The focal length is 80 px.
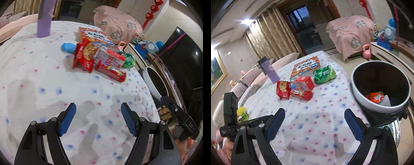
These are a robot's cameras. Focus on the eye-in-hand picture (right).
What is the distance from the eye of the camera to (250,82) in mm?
1701

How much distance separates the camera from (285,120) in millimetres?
225

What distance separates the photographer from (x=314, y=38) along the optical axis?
3.062 m

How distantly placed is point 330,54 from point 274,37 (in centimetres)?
175.3

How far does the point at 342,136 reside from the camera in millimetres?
131

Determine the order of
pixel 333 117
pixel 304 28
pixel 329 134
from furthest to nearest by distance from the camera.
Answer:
pixel 304 28, pixel 333 117, pixel 329 134

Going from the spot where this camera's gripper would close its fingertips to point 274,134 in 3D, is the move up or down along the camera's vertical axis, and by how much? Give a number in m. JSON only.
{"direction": "down", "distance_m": 0.018}

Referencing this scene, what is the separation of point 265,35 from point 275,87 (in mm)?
2375

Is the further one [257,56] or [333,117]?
[257,56]

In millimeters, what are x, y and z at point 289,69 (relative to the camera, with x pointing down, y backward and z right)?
(-130, -562, -189)

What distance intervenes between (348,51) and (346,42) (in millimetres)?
165

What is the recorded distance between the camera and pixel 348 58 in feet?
4.405

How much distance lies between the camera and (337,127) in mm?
154

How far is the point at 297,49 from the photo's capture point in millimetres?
2054

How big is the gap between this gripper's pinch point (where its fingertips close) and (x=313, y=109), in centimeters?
9.4

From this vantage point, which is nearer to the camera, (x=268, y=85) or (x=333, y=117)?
(x=333, y=117)

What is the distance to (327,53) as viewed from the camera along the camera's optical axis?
2.046 meters

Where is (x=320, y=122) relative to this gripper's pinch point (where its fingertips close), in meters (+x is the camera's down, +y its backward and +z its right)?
(0.051, -0.051, 0.015)

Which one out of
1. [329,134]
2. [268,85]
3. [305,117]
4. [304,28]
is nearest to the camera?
[329,134]

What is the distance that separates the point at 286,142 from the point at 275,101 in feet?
0.698

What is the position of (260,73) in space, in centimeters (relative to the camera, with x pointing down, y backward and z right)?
(-45.3, -204.4, -171.0)

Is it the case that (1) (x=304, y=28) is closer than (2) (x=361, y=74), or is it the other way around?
(2) (x=361, y=74)

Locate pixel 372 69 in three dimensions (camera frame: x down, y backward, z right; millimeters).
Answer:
(-66, -230, 223)

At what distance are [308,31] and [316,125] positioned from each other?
147.65 inches

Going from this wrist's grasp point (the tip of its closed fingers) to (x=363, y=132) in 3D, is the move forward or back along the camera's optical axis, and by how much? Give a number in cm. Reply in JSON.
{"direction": "back", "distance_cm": 7.3}

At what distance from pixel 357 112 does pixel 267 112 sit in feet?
1.126

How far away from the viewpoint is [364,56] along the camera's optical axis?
1.121m
